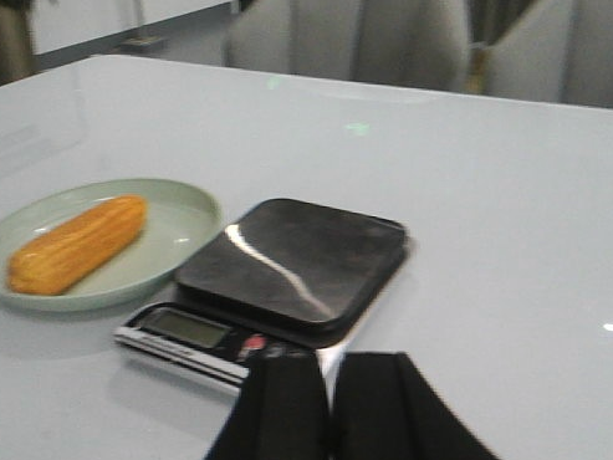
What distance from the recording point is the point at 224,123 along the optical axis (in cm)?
81.7

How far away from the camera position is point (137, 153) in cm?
74.0

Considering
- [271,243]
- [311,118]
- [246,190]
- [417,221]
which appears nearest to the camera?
[271,243]

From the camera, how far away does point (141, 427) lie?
36.5 cm

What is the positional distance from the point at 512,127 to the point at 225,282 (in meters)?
0.481

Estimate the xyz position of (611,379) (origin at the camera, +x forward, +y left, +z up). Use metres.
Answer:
(0.379, -0.189, -0.093)

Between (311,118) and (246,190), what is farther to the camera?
(311,118)

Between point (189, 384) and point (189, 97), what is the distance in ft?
2.016

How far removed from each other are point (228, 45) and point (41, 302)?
35.33 inches

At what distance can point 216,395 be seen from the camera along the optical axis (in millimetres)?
384

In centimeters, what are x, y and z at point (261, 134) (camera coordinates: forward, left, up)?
(77.3, 5.6, 12.0)

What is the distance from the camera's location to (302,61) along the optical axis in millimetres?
1269

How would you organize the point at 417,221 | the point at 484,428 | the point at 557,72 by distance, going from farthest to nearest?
the point at 557,72 > the point at 417,221 > the point at 484,428

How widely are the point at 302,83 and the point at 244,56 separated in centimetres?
31.9

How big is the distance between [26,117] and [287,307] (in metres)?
0.650

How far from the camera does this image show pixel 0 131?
2.725 feet

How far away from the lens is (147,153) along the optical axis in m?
0.739

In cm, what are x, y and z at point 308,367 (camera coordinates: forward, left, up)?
(11.0, 0.0, -2.5)

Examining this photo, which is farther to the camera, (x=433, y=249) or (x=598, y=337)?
(x=433, y=249)

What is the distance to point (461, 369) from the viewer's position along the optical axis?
39.2cm

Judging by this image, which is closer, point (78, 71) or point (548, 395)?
point (548, 395)

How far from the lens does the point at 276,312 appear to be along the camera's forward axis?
1.288 ft

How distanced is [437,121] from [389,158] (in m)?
0.134
